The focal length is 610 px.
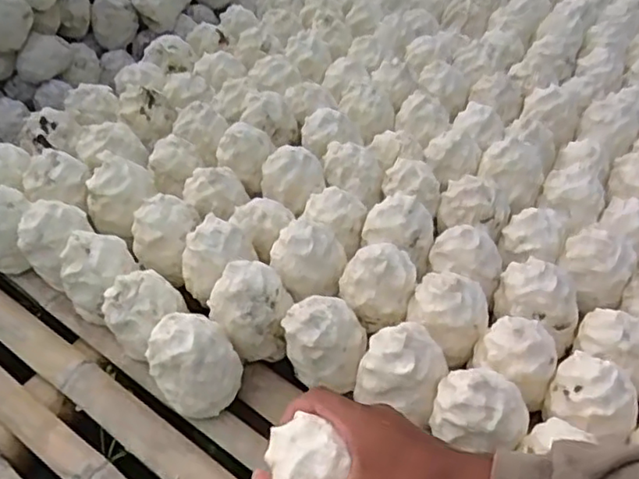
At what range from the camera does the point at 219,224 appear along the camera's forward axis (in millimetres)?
698

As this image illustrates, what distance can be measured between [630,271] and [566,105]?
31.4 cm

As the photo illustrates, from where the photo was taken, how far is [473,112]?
2.897ft

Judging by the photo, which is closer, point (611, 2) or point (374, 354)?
point (374, 354)

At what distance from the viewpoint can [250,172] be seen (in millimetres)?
829

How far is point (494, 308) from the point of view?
2.334ft

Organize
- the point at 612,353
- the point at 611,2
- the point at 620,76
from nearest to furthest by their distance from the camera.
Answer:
the point at 612,353 < the point at 620,76 < the point at 611,2

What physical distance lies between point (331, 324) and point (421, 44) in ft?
1.95

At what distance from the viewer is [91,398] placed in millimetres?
678

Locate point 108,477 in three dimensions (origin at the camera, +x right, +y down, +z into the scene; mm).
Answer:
(-211, 238, 619)

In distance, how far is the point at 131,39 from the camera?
3.508ft

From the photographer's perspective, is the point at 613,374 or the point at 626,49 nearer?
the point at 613,374

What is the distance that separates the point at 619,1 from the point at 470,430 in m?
0.96

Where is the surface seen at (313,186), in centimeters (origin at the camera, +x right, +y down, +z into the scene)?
(-0.8, -7.0, 79.4)

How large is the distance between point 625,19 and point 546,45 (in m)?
0.21

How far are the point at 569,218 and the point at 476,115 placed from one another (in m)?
0.21

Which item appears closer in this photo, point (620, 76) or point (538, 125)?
point (538, 125)

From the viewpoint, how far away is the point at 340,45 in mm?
1047

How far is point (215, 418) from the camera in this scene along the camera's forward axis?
25.86 inches

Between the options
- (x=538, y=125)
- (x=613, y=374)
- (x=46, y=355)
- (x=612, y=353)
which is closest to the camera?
(x=613, y=374)

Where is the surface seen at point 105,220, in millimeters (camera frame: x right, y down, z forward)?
(-274, -25, 793)

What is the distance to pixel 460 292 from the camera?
0.63 meters

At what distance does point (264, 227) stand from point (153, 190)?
0.16 m
